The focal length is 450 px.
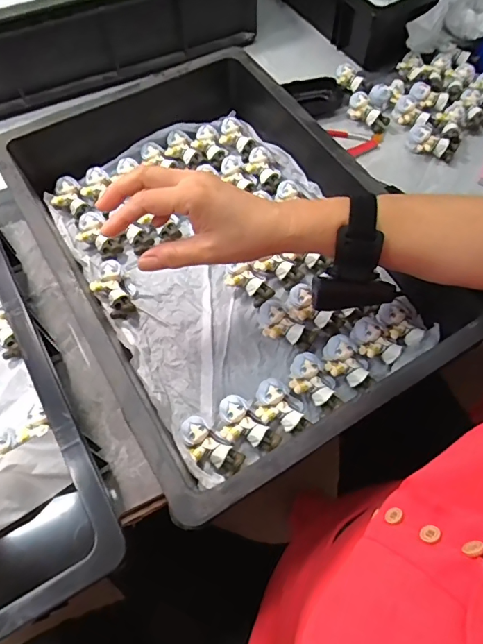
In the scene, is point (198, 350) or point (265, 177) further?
point (265, 177)

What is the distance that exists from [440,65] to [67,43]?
49.1 centimetres

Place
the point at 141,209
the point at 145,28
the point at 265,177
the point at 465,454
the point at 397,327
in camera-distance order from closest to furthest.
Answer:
the point at 465,454 → the point at 141,209 → the point at 397,327 → the point at 265,177 → the point at 145,28

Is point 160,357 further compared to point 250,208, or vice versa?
point 160,357

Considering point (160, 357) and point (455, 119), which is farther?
point (455, 119)

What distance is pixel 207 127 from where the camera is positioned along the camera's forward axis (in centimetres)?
57.1

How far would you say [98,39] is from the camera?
0.596 metres

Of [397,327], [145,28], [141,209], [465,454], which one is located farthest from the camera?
[145,28]

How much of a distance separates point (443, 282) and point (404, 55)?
40.9 centimetres

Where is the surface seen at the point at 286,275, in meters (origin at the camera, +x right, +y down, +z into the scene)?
(0.050, -0.050, 0.488)

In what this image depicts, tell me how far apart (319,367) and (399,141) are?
13.47 inches

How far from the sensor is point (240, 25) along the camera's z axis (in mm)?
652

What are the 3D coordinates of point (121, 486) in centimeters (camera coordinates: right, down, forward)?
(-10.7, 14.8, 40.3)

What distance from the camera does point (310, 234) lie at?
35.6cm

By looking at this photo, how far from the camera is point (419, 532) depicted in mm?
256

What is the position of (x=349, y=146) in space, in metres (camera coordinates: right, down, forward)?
(0.145, -0.233, 0.592)

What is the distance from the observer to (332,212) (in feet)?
1.180

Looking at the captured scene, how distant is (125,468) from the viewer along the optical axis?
410mm

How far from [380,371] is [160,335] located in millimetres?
226

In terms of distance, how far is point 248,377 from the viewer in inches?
17.42

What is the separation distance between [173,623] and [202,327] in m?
0.357

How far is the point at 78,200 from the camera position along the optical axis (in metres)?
0.533

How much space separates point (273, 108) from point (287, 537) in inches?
21.94
